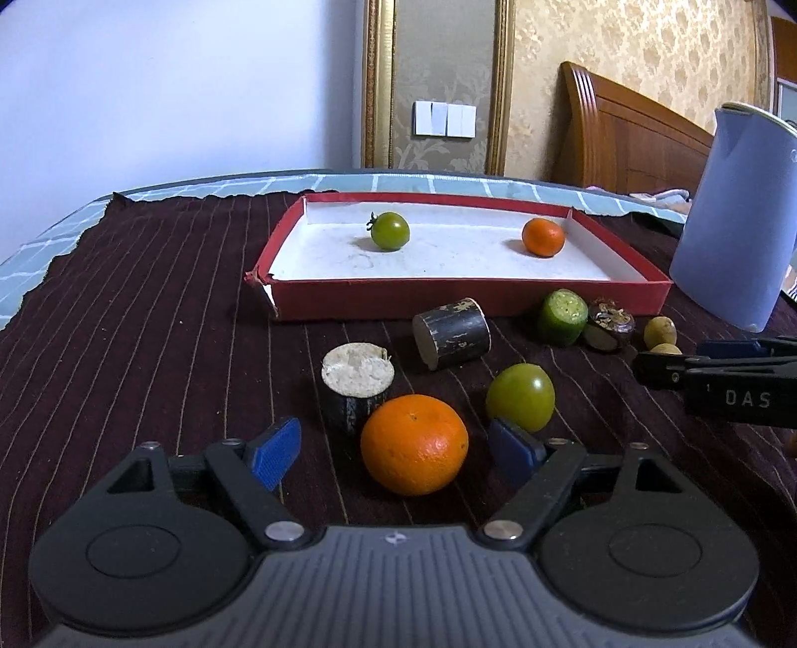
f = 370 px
The green fruit @ [521, 395] is placed, relative to the green tomato @ [388, 228], to the right in this shot.
Left/right direction to push the small orange @ [413, 441] to the striped dark cloth @ [139, 338]: left.
Camera depth of the green tomato @ [388, 228] relative to the small orange @ [413, 441]: farther.
From the green fruit @ [521, 395], the spot where the red tray @ [319, 266] is lies, in the camera's frame, 12.1cm to the left, 8.3cm up and 14.5cm forward.
Distance to the camera of the green tomato @ [388, 228], compared with the striped dark cloth @ [139, 338]: farther.
